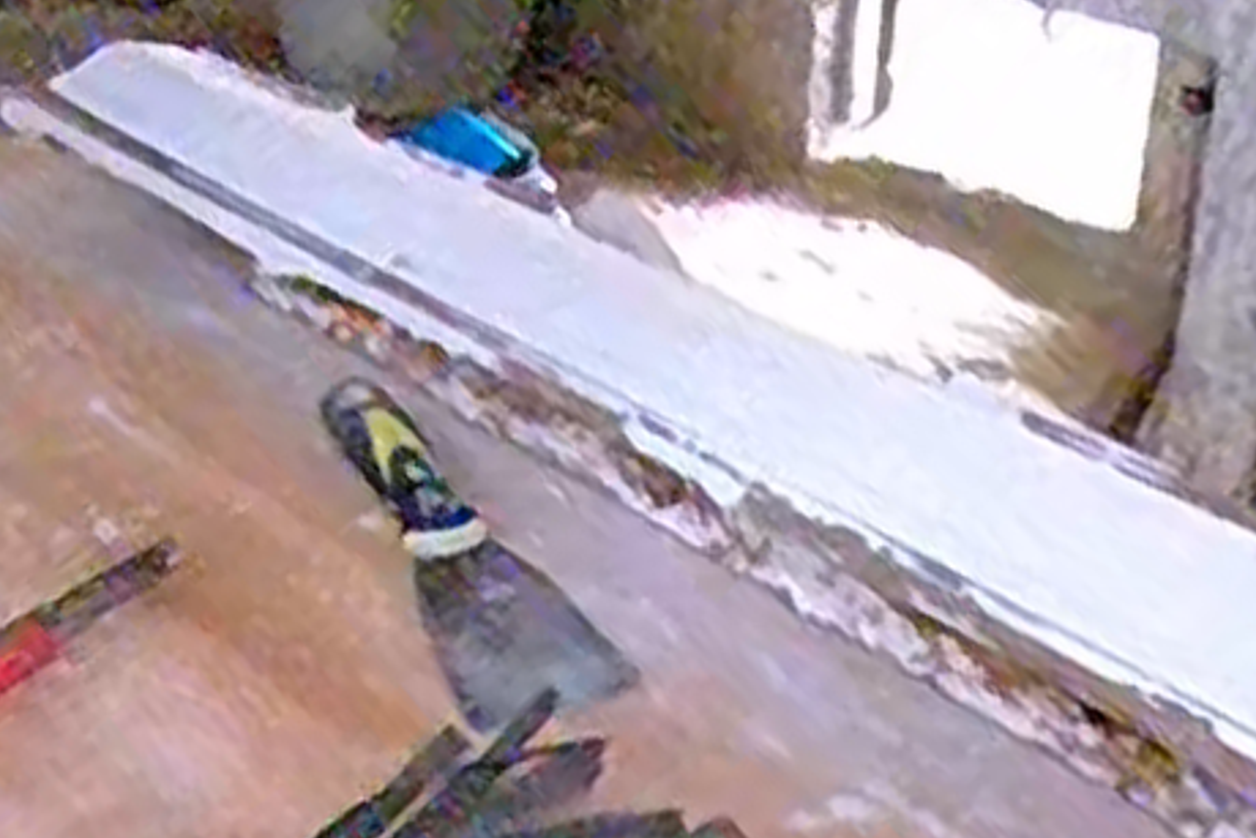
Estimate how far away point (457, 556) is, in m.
0.667
